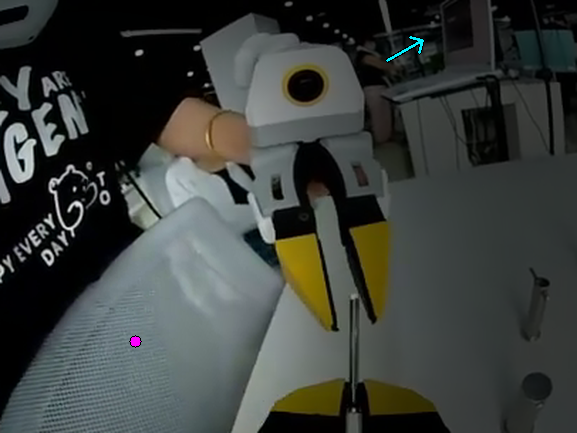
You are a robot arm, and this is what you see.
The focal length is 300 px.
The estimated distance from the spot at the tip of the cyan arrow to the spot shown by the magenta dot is 5526 mm.
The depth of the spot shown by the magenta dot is 242 mm.
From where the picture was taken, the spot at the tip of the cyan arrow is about 4128 mm away.
